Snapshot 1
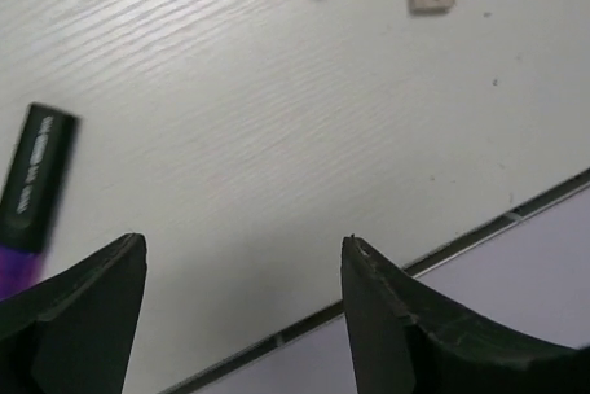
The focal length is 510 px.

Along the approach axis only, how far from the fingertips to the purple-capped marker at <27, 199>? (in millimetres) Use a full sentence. To be level with the purple-capped marker at <27, 199>, the gripper must still advance 72 millimetres.
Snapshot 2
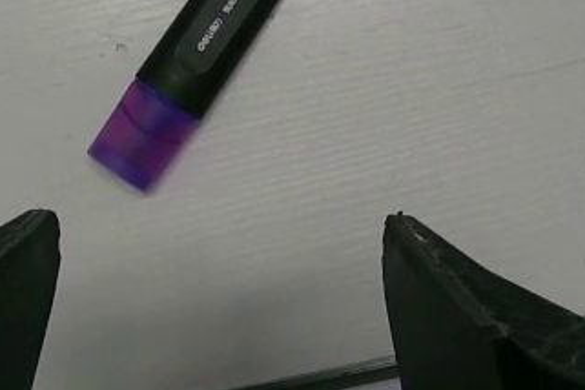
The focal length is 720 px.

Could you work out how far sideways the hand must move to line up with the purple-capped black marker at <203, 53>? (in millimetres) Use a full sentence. To be in line with the purple-capped black marker at <203, 53>, the fingertips should slide 9 millimetres to the left.
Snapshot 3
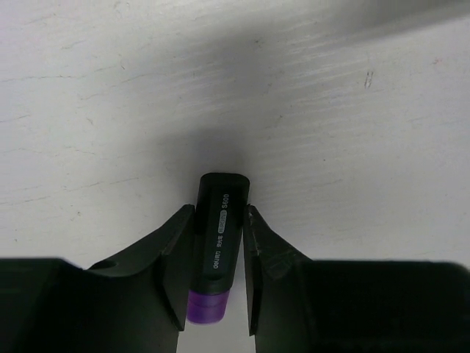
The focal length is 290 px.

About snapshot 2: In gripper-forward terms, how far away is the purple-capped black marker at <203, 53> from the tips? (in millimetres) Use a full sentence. Along the gripper's pointing direction, the purple-capped black marker at <203, 53> lies ahead of the fingertips by 98 millimetres.
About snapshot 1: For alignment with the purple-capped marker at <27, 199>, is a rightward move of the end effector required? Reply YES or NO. NO
